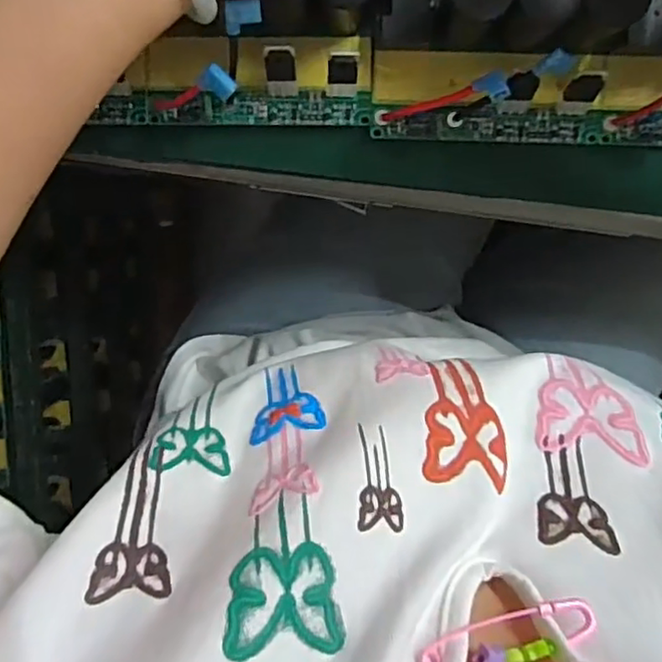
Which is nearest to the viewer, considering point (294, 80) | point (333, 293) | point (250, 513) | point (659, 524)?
point (250, 513)

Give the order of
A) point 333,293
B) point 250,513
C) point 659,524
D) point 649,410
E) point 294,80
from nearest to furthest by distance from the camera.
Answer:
1. point 250,513
2. point 659,524
3. point 649,410
4. point 294,80
5. point 333,293

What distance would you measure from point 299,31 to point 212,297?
30.1 cm

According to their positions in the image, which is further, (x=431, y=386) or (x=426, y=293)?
(x=426, y=293)

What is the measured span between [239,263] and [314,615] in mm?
430

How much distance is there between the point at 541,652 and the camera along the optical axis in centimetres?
20.9

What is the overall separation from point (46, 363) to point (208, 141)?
1.398 ft

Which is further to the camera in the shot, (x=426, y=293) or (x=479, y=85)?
(x=426, y=293)

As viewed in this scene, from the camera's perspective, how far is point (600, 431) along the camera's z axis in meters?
0.27

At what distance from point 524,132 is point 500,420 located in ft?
0.54

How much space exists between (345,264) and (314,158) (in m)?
0.20

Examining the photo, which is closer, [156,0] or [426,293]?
[156,0]

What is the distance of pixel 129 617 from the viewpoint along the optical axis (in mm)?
197

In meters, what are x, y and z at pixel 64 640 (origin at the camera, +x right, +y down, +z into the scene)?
(-0.075, 0.085, 0.190)

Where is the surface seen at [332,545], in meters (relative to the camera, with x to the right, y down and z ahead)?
(0.000, 0.065, 0.210)

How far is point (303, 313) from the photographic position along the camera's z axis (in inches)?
20.08

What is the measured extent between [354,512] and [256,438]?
53mm

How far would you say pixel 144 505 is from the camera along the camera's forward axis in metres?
0.22

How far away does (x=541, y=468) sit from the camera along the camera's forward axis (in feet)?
0.87

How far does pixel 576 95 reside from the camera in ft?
1.06

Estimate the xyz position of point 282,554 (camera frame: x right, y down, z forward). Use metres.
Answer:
(-0.015, 0.065, 0.202)

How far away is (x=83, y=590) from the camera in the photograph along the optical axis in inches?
7.82

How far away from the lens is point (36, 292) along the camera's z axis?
662 mm
